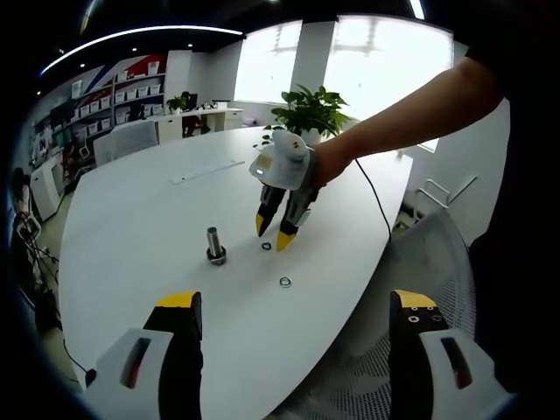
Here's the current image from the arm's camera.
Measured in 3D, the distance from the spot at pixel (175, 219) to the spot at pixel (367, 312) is 42.9cm.
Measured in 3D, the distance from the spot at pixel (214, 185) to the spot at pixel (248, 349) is 44.4cm.
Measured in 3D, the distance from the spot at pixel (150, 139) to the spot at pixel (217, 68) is 461.8cm.
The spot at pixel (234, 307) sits 23.3cm from the camera.
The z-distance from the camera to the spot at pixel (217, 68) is 359.7cm.
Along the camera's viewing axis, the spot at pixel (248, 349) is 18.5cm out.
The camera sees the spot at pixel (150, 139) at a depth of 82.3cm.
